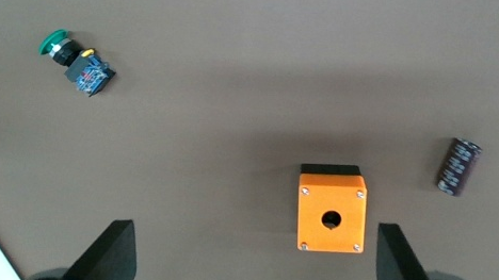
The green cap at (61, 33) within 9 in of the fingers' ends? nope
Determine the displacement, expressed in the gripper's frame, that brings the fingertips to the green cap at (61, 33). left by 9.6 in / up by 3.2 in / forward by 12.4 in
